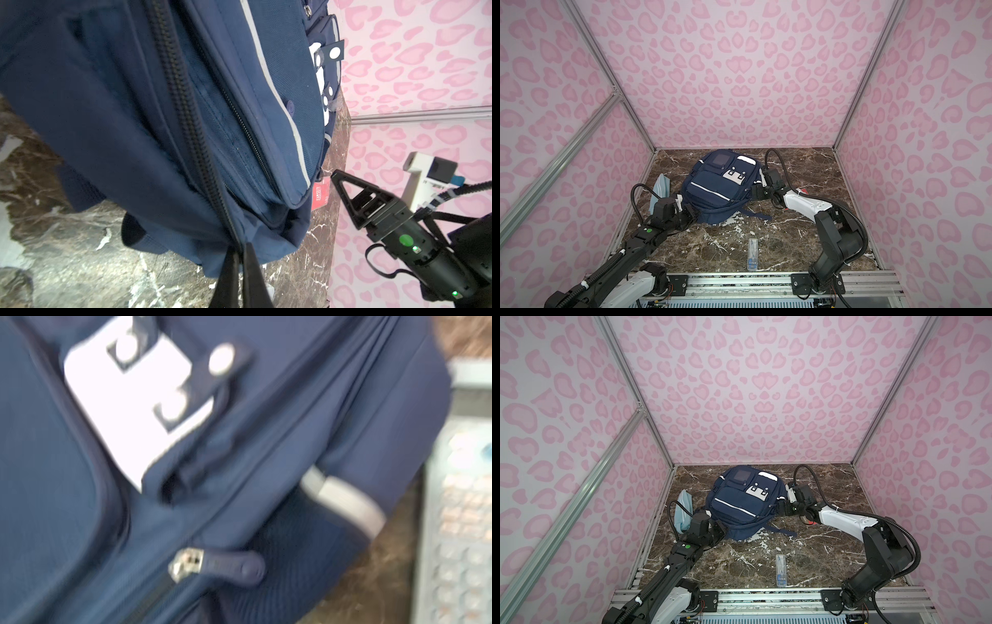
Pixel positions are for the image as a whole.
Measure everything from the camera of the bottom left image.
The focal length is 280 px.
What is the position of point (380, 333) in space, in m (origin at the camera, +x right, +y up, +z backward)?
(0.067, 0.064, -0.133)

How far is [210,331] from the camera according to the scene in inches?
6.67

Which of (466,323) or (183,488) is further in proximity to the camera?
(466,323)

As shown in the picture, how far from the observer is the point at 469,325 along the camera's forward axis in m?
0.181

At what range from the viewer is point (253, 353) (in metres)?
0.150

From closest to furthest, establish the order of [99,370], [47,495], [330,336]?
[330,336], [47,495], [99,370]

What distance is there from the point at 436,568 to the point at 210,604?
11.7cm

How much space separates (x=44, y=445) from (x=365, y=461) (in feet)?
0.570

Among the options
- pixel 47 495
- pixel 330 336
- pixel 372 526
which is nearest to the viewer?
pixel 372 526

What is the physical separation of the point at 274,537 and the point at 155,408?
90 mm

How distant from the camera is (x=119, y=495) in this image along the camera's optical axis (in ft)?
0.500

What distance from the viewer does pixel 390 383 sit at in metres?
0.125

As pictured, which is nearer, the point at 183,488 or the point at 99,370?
the point at 183,488

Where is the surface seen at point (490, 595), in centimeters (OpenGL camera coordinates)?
(12.2, -5.8, -11.5)

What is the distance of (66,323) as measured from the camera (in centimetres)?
22.4

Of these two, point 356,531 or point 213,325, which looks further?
point 213,325

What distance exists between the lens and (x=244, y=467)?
132mm

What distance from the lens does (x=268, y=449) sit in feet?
0.427

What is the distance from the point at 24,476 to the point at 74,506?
4.5 centimetres

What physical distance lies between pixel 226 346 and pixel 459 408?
14.1cm

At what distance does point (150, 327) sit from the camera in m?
0.183

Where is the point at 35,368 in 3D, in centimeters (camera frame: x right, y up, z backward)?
(-12.7, 5.8, -20.4)
